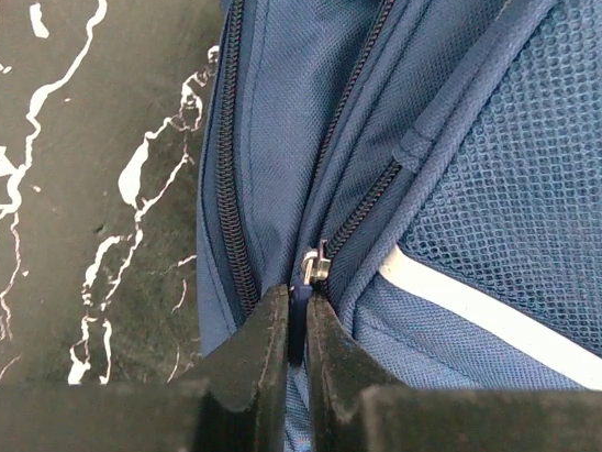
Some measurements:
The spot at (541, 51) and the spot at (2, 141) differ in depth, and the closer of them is the spot at (541, 51).
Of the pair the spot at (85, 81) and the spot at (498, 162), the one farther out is the spot at (85, 81).
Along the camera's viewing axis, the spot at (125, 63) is 183 mm out.
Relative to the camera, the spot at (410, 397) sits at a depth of 33 mm.
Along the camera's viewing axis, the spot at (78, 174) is 194 mm out.
